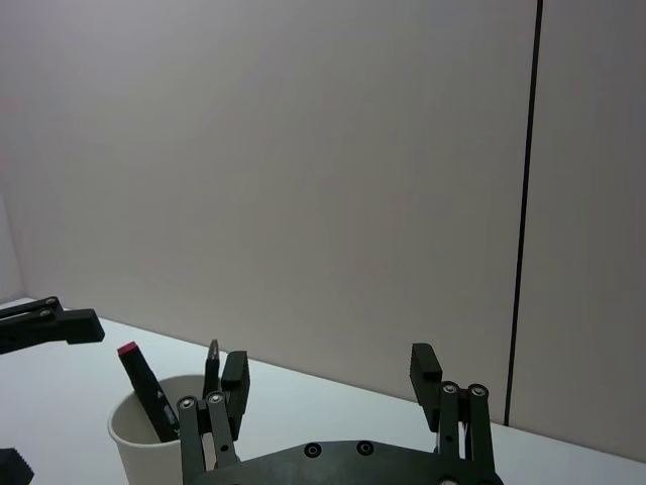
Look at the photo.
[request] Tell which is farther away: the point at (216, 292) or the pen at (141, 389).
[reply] The point at (216, 292).
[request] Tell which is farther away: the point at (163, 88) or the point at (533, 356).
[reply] The point at (163, 88).
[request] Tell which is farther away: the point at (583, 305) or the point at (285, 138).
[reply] The point at (285, 138).
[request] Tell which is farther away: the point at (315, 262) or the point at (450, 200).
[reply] The point at (315, 262).
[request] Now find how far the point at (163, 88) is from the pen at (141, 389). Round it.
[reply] 41cm.
